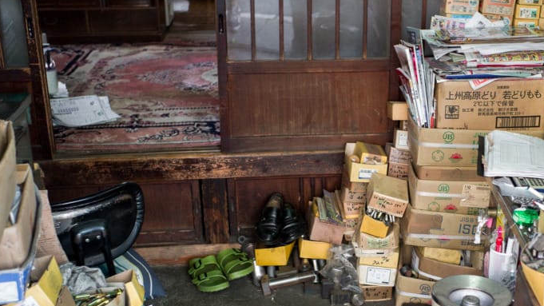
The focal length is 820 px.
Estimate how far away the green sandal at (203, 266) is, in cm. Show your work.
Endpoints: (187, 272), (217, 263)
Physical span ≈ 15.8 cm
Apparent span = √((217 - 187)² + (272 - 263)²) = 31 px
Depth = focal length · physical span / apparent span = 820 · 15.8 / 31 = 417.9 cm
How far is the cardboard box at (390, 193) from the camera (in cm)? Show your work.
Endpoints: (387, 175), (387, 214)
Physical span ≈ 18.2 cm
Apparent span = 214 - 175 = 39 px
Depth = focal length · physical span / apparent span = 820 · 18.2 / 39 = 382.7 cm
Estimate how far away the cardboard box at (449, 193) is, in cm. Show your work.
Endpoints: (408, 189), (490, 198)
Physical span ≈ 37.5 cm
Apparent span = √((490 - 408)² + (198 - 189)²) = 82 px
Depth = focal length · physical span / apparent span = 820 · 37.5 / 82 = 375.0 cm
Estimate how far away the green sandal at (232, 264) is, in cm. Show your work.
Endpoints: (217, 262), (254, 262)
Physical span ≈ 18.3 cm
Apparent span = 254 - 217 = 37 px
Depth = focal length · physical span / apparent span = 820 · 18.3 / 37 = 405.6 cm
